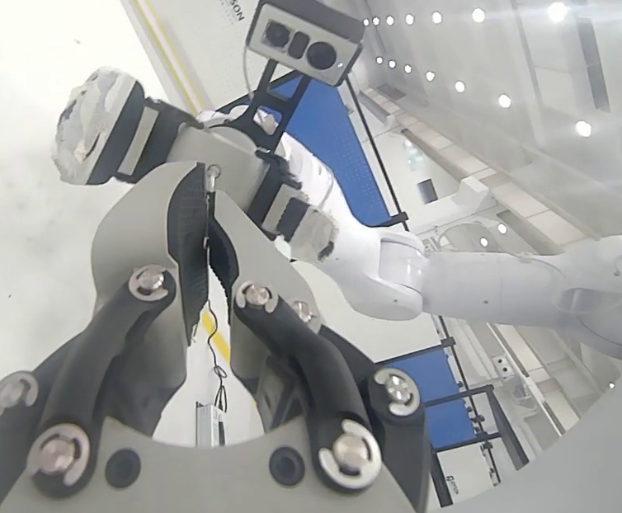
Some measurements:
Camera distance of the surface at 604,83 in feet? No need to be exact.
15
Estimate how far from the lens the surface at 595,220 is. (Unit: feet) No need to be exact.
19
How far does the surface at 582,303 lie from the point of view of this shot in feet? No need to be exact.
2
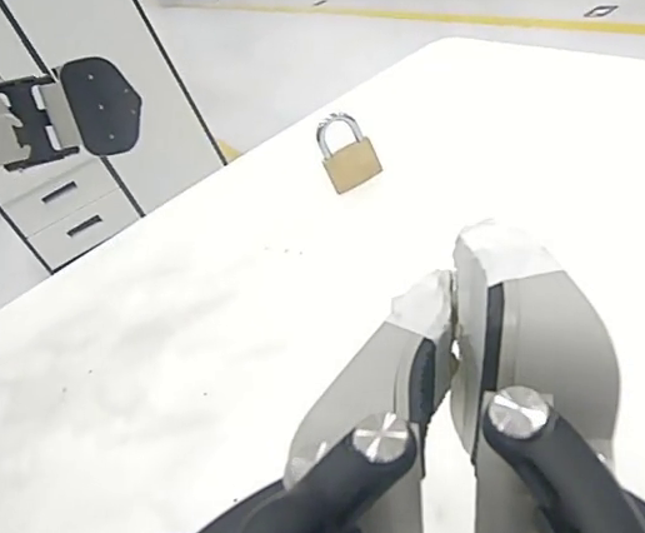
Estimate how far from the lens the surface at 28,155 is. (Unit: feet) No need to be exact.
1
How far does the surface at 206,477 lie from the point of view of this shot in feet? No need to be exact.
1
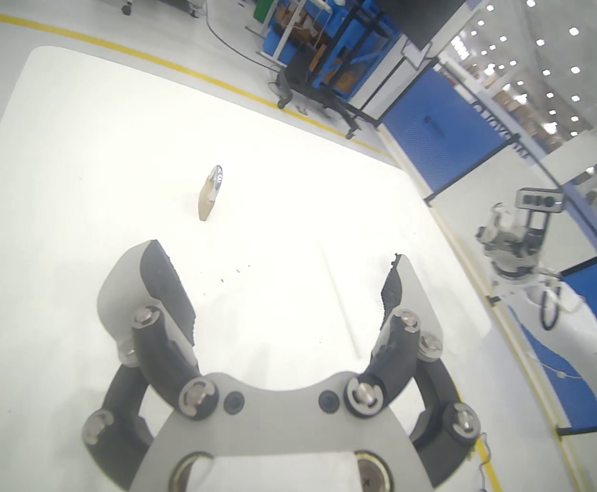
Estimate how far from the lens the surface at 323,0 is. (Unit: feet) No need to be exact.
8
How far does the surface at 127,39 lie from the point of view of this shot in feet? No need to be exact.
5
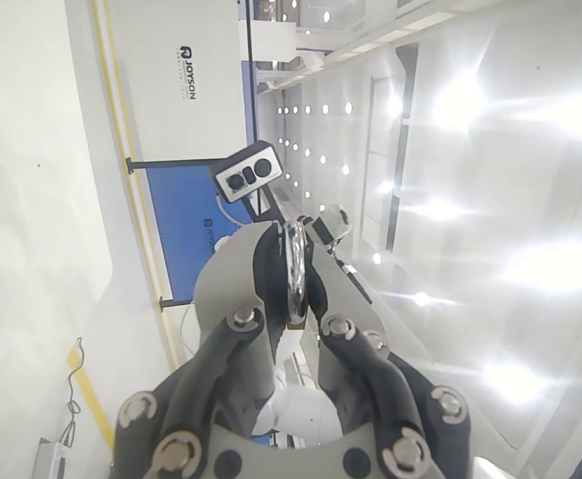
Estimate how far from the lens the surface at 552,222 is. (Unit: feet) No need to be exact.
11
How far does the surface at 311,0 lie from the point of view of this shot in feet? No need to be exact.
20
